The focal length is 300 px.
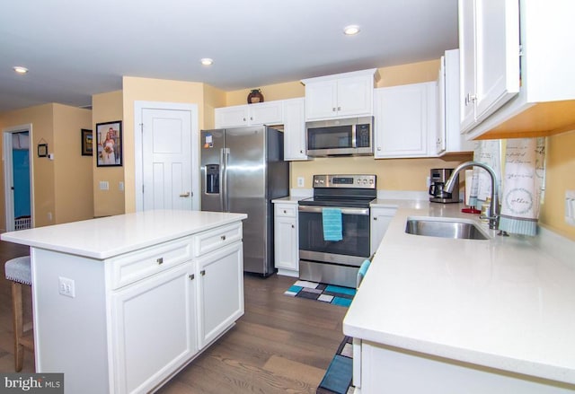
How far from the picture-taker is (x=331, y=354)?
1.93m

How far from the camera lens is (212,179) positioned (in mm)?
3566

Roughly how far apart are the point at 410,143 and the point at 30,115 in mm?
6100

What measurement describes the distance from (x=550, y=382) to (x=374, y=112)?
2.87m

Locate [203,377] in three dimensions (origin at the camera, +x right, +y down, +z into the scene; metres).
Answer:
(-0.48, 1.04, 1.72)

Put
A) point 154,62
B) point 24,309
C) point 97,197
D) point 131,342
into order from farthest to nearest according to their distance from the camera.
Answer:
point 97,197
point 154,62
point 24,309
point 131,342

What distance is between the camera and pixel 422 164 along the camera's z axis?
10.5 feet

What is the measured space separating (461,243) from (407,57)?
246 centimetres

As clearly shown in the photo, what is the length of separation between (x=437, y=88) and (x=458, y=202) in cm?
112

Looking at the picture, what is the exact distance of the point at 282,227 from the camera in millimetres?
3346

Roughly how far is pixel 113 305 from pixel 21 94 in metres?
4.81

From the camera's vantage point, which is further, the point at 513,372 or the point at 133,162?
the point at 133,162

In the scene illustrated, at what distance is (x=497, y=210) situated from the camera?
5.24 ft

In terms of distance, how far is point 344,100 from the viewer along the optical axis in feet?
10.3

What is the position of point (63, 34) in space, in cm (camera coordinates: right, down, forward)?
(-189, -137, 253)

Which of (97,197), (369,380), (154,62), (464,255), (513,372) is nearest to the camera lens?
(513,372)

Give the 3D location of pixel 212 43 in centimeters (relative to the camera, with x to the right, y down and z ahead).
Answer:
(-68, -140, 272)

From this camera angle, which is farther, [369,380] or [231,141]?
[231,141]

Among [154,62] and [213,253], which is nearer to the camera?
[213,253]

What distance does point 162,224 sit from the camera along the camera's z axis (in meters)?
1.83

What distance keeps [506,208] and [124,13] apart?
2.73 metres

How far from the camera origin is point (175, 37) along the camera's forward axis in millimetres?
2602

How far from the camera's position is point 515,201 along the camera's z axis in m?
1.29
